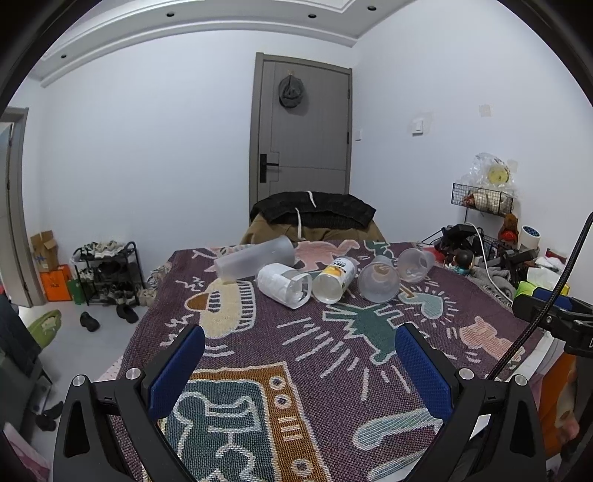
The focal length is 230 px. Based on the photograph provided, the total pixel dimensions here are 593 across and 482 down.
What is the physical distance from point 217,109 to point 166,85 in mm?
531

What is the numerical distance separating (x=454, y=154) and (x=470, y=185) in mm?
268

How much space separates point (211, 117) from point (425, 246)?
5.566 feet

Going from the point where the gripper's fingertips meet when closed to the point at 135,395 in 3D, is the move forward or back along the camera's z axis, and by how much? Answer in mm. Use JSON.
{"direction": "back", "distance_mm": 80}

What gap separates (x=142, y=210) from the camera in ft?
4.97

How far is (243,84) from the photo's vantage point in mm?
1401

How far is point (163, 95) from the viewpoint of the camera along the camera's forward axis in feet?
4.03

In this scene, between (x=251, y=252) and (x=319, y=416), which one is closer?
(x=319, y=416)

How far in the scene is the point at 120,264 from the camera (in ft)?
4.68

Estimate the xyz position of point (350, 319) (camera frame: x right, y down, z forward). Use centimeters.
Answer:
(9.4, 11.1, 39.2)

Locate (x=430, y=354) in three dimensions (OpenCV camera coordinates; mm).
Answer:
(55, 40, 77)

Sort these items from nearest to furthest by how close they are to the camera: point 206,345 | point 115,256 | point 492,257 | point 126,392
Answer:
point 126,392
point 206,345
point 492,257
point 115,256

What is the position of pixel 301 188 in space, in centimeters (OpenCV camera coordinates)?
(2.9, -58.2, 187.5)

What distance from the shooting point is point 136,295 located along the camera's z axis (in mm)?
1510

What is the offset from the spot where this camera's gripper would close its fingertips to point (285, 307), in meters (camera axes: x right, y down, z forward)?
(-0.023, 0.059, 0.293)

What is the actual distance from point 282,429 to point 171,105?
2.02 meters

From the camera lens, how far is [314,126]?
1700 millimetres

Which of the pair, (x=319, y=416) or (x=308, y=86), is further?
(x=308, y=86)

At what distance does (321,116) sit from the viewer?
5.504 feet

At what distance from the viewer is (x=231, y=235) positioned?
1.84 metres

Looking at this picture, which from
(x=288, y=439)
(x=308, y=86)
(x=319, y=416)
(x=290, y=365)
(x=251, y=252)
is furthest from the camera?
(x=308, y=86)

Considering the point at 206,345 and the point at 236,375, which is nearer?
the point at 236,375

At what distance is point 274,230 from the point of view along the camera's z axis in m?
0.84

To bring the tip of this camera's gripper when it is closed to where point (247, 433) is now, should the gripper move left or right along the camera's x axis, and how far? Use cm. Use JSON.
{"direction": "left", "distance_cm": 5.2}

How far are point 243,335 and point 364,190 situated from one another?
1.69 meters

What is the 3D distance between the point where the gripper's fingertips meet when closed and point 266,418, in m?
0.17

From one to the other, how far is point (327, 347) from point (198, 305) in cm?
25.8
